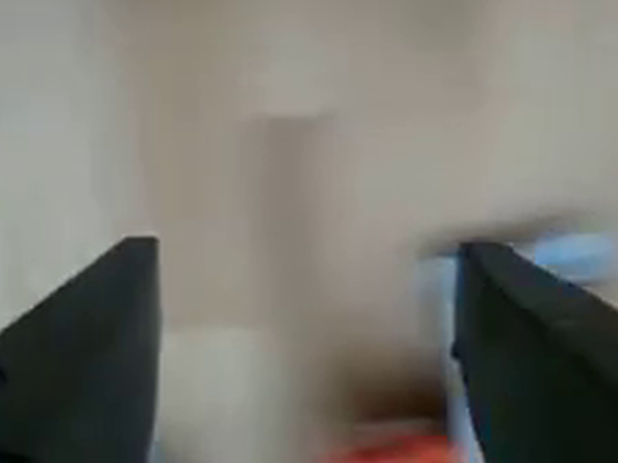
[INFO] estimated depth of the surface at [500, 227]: 0.18 m.
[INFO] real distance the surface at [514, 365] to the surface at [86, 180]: 0.11 m.
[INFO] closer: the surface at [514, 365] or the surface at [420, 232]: The surface at [514, 365].
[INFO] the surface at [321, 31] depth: 0.16 m.
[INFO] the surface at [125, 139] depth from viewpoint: 0.17 m.
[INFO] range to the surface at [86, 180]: 0.17 m.
